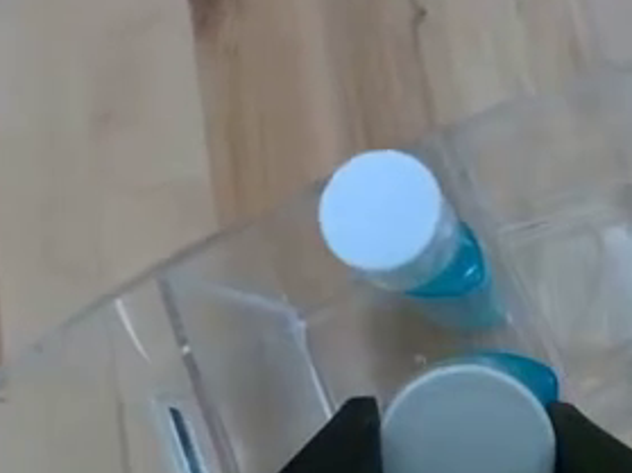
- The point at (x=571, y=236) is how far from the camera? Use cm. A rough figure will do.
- approximately 21 centimetres
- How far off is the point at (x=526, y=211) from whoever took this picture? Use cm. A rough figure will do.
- approximately 22 centimetres
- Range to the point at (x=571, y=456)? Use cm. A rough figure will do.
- approximately 8 centimetres
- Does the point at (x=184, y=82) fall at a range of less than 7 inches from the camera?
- nope
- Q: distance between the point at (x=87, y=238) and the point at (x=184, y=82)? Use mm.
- approximately 63 millimetres
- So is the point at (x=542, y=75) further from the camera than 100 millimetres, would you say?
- yep
